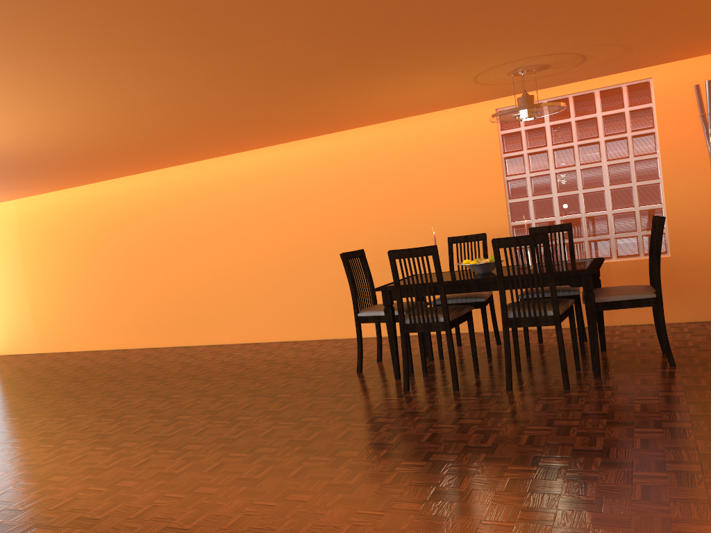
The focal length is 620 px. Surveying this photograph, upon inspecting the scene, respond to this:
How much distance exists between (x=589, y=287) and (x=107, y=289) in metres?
5.14

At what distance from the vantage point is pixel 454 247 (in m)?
4.95

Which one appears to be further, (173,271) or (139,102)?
(173,271)

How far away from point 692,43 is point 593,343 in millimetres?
1748

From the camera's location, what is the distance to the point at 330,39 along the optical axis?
8.23 feet

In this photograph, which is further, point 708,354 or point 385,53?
point 708,354

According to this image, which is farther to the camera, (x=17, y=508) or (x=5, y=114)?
(x=5, y=114)

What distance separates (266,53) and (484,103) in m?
2.58

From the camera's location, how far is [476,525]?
6.12 ft

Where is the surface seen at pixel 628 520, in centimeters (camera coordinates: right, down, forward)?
(79, 73, 178)

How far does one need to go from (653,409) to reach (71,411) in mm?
3444

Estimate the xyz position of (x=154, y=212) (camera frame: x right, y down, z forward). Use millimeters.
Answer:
(-2026, -549, 6206)

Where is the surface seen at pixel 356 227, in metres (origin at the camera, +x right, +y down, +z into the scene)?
(0.01, -0.34, 5.29)

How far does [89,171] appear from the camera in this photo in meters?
5.14

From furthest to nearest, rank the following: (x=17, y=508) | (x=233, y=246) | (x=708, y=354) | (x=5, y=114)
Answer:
(x=233, y=246) > (x=708, y=354) > (x=5, y=114) > (x=17, y=508)

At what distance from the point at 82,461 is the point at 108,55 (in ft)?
6.19

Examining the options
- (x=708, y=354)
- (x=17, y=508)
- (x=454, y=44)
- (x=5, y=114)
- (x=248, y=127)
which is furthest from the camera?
(x=248, y=127)

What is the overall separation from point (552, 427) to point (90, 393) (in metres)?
3.40

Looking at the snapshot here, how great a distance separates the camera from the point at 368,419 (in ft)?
9.97

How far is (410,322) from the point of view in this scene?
3447mm

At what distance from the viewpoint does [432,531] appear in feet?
6.11

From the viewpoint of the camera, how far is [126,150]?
14.5 feet

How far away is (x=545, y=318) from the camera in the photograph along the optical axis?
3.13 m
